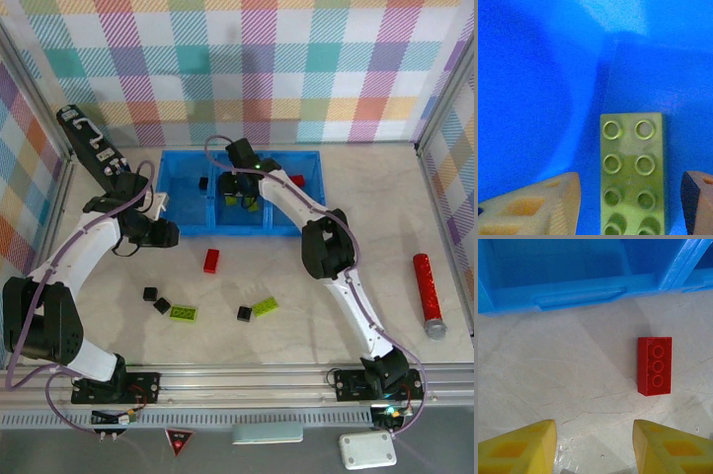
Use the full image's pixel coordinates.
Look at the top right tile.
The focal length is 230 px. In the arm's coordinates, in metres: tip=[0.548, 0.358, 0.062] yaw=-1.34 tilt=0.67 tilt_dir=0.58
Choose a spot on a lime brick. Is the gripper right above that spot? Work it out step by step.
Lime brick: at (631, 175)
Where the gripper would land: (638, 178)
Error right in the picture ~ -0.003 m
Error up in the picture ~ 0.002 m
Picture right, in the arm's axes = (cos(yaw), sin(yaw)) = (cos(-1.34), sin(-1.34)) = (0.229, -0.973)
Picture up, in the arm's axes = (-sin(yaw), cos(yaw)) = (0.973, 0.229)
Move = error right * picture right + error up * picture up = -0.003 * (0.229, -0.973) + 0.002 * (0.973, 0.229) = (0.001, 0.003) m
Target = tip + move = (0.548, 0.358) + (0.001, 0.003) = (0.549, 0.361) m
Length of the move = sqrt(0.001**2 + 0.003**2) = 0.003 m
Lined up (within 0.02 m)? 0.003 < 0.02, so yes
